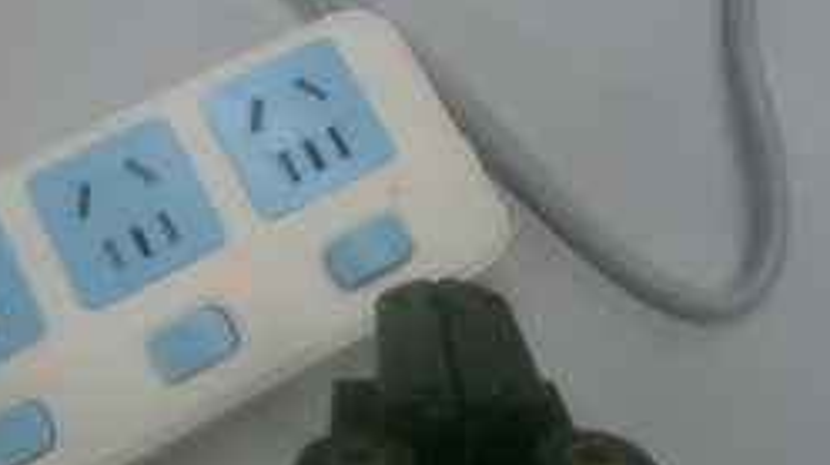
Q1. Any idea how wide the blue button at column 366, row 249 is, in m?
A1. 0.012

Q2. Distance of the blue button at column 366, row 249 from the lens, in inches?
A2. 6.2

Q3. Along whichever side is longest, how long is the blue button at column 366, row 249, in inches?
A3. 0.7

